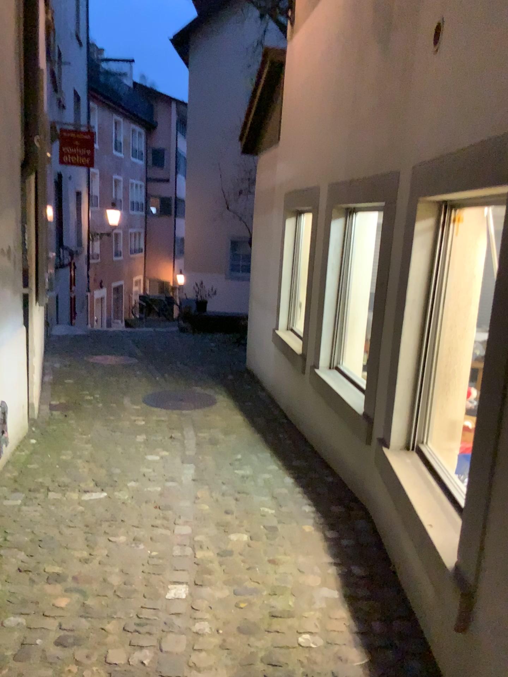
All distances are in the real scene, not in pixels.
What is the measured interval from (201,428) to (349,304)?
4.97 ft

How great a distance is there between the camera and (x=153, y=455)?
370 cm

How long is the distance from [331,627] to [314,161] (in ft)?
10.6

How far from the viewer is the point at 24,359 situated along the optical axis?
393 centimetres

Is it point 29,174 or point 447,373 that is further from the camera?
point 29,174

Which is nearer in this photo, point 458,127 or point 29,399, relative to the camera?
point 458,127

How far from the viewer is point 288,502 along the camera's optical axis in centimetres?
303

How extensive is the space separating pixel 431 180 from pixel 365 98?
1199 millimetres

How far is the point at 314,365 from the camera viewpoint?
13.7 feet

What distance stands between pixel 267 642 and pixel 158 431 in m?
2.43

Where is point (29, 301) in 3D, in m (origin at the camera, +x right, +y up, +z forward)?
(-1.58, 0.21, 3.91)

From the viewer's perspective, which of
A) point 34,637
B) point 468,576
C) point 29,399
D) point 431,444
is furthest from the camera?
point 29,399

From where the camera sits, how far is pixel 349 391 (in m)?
3.41

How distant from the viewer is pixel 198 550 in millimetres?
2502

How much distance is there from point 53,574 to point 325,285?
2630mm

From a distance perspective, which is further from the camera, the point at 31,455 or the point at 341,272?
the point at 341,272

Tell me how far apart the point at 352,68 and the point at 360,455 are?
232 cm

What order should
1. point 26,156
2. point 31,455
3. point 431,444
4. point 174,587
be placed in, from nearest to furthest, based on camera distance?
1. point 174,587
2. point 431,444
3. point 31,455
4. point 26,156

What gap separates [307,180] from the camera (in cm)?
443

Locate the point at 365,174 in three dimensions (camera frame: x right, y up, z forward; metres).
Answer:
(0.64, 0.89, 3.16)

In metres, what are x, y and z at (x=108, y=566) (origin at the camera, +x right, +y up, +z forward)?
(-0.61, -0.99, 2.34)

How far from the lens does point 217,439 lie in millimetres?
4086

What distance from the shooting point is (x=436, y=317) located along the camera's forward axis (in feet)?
8.41
